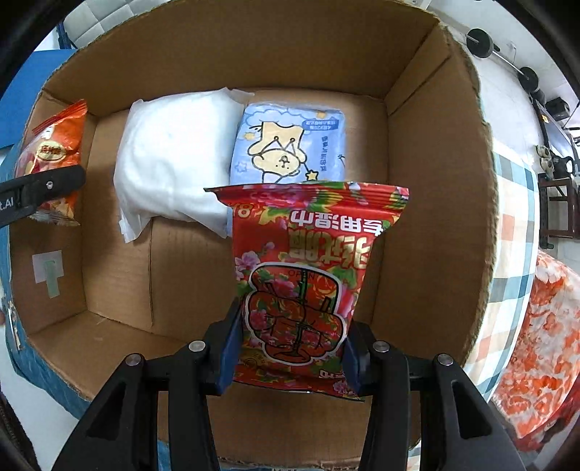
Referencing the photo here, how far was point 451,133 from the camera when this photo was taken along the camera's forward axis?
7.7cm

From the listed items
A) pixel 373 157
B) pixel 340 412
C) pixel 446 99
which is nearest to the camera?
pixel 446 99

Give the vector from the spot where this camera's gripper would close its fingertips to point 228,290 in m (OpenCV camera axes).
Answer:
(-0.050, 0.000, 0.046)

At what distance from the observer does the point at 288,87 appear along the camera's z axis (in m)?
0.144

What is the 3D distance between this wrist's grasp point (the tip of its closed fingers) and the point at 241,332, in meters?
0.040

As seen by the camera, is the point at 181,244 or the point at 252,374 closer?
the point at 252,374

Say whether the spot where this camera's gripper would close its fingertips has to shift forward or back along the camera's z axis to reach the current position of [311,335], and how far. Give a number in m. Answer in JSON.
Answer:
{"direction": "back", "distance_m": 0.039}

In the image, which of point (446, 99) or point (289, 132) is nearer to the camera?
point (446, 99)

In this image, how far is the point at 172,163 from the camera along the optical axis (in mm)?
119

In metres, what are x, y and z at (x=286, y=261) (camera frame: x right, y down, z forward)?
(-0.001, 0.006, 0.085)

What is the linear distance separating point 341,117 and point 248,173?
0.237 ft

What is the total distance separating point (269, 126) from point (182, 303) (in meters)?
0.159

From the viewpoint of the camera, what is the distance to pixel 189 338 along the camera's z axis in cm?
17.9

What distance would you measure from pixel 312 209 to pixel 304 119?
0.089 meters

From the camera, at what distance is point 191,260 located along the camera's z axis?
173 mm

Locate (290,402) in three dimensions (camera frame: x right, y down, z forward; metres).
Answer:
(0.001, 0.108, 0.126)

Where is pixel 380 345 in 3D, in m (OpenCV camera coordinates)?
(0.036, 0.039, 0.076)

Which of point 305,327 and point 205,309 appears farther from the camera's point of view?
point 205,309

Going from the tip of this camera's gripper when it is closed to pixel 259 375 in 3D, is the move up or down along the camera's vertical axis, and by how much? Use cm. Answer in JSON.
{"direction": "down", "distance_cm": 3.0}

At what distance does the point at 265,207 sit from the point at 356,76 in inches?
5.11

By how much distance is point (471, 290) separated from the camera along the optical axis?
7.1cm

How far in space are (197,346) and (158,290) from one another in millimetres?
133

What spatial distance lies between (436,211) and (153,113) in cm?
18.8

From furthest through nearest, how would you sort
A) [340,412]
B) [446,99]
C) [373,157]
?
1. [373,157]
2. [340,412]
3. [446,99]

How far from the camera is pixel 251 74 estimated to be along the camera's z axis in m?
0.125

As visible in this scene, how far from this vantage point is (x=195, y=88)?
13.6 centimetres

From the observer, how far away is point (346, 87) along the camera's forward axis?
13.9 cm
